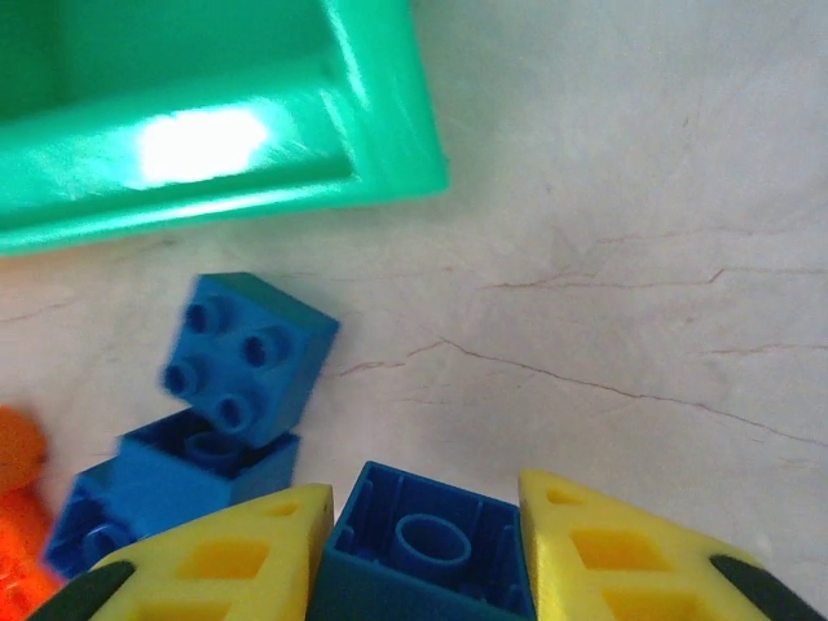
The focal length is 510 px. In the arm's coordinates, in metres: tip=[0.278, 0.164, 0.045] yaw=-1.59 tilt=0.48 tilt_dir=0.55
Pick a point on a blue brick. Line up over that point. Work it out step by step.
Blue brick: at (427, 537)
Where the gripper would land: (416, 503)
Gap right in the picture ≈ 0.005 m
Gap up in the picture ≈ 0.001 m
Picture right, in the arm's axes = (cos(yaw), sin(yaw)) = (cos(-1.59), sin(-1.59)) = (-0.019, -1.000)
Picture up, in the arm's axes = (-sin(yaw), cos(yaw)) = (1.000, -0.019)
Move = gap right × picture right + gap up × picture up = 0.005 × (-0.019, -1.000) + 0.001 × (1.000, -0.019) = (0.001, -0.005) m
New position = tip + move = (0.278, 0.164) + (0.001, -0.005) = (0.279, 0.159) m
Distance to move = √(0.001² + (-0.005)²) = 0.005 m
Lined up already (within 0.02 m)? 0.005 < 0.02, so yes
